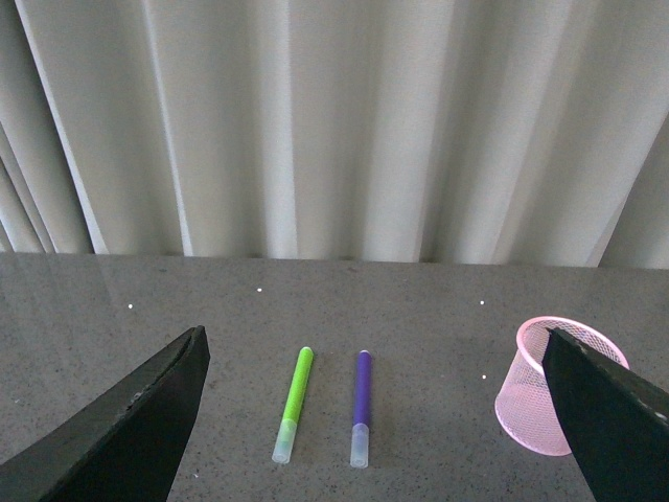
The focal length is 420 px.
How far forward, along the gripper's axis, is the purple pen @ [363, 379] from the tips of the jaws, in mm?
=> Projected onto the approach axis, the distance from the fingertips to the purple pen @ [363, 379] comes to 239 mm.
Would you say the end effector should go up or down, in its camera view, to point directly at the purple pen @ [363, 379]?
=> Aiming the end effector at the purple pen @ [363, 379] requires, in the camera image, a move down.
